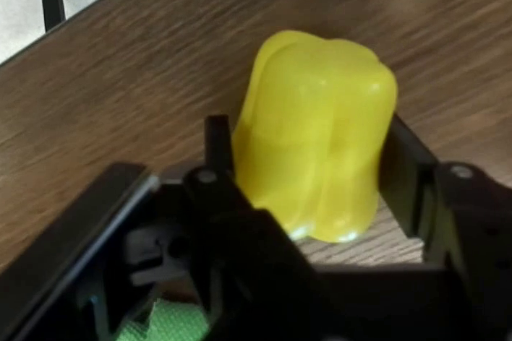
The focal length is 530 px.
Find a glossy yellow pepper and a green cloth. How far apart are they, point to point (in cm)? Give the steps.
Glossy yellow pepper: pixel (322, 92), depth: about 14.3 cm
Green cloth: pixel (177, 325), depth: about 20.7 cm
Offset in the image plane: about 10.1 cm
Depth offset = 20.7 - 14.3 = 6.4 cm
Total distance = sqrt(offset in the image plane^2 + depth offset^2) = sqrt(10.1^2 + 6.4^2) = 12.0 cm
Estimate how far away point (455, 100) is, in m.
0.177
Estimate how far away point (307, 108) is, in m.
0.144
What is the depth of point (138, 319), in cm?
20.9
